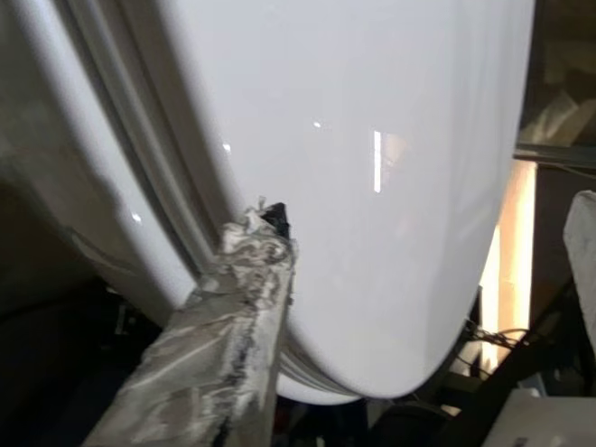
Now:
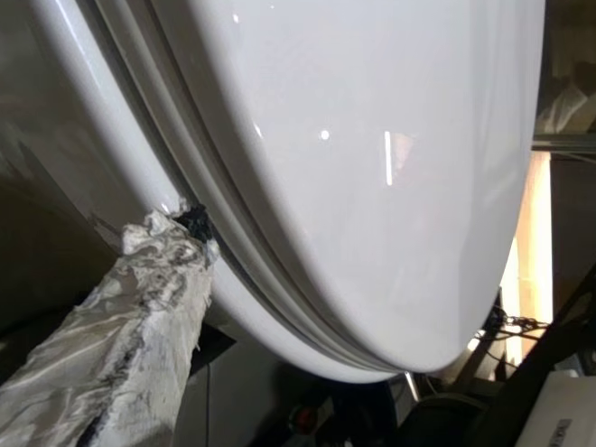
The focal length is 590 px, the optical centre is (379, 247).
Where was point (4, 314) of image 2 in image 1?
out of view
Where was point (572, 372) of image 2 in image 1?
[534, 391]
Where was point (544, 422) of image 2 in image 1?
[503, 438]
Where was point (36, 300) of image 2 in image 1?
[25, 291]
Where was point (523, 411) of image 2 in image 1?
[484, 426]
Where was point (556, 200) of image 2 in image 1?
[540, 208]
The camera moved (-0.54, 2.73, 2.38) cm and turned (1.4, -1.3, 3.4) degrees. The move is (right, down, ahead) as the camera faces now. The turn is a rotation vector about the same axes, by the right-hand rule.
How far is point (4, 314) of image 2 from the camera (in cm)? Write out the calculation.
In image 1: out of view, so can't triangulate
Depth by eye ~ 53.8 cm
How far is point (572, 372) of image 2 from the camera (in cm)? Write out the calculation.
In image 1: (534, 391)
Lens distortion: small
With the camera's turn undone = (534, 391) rotated by (-1.4, 1.3, -3.4) degrees = (558, 397)
Shift in y = 397 - 372 = 25 px
Pixels from centre = 397 - 247 = 150 px
Depth = (focal length * move down - pixels from centre * move ahead) / shift = (590 * 2.73 - 150 * 2.38) / 25 = (1610.7 - 357) / 25 = 1253.7 / 25 = 50.1 cm
